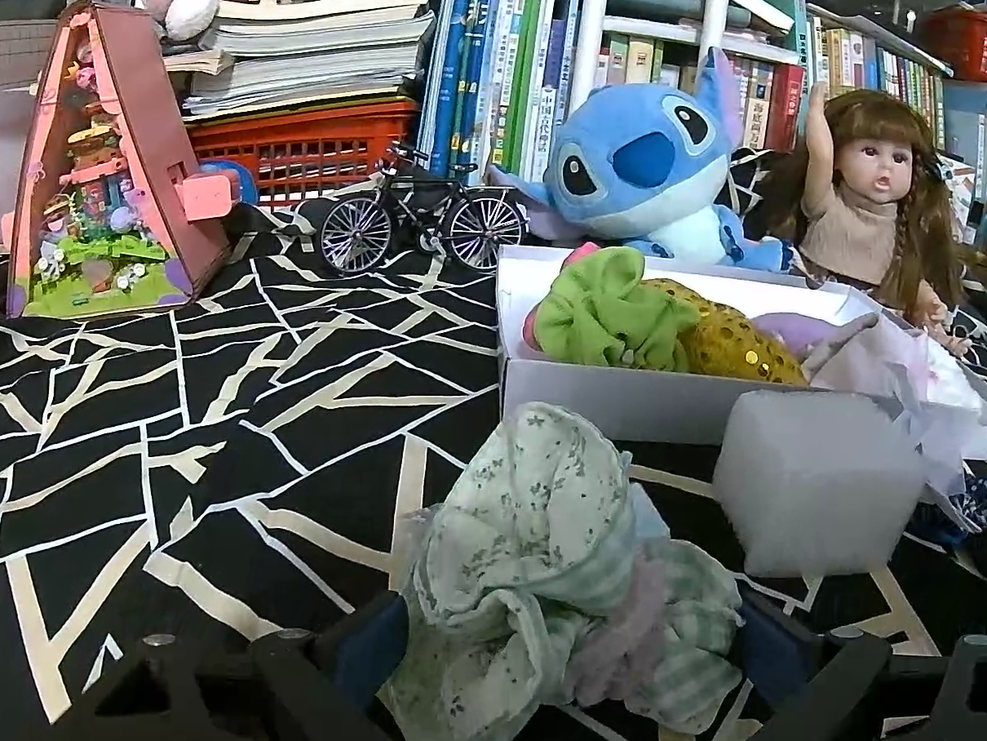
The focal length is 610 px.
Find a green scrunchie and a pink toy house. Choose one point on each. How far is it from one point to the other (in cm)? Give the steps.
Green scrunchie: at (597, 317), depth ≈ 27.0 cm
Pink toy house: at (117, 224), depth ≈ 32.7 cm
Gap in the image plane ≈ 35.7 cm
Depth gap = 32.7 - 27.0 = 5.7 cm
Total distance = sqrt(gap in the image plane^2 + depth gap^2) = sqrt(35.7^2 + 5.7^2) = 36.2 cm
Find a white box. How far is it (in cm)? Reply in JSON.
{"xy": [633, 405], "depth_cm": 25.8}
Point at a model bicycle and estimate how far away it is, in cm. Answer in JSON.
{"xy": [465, 224], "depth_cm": 47.7}
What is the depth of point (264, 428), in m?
0.241
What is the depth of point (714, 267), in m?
0.452
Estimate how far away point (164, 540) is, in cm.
17.5
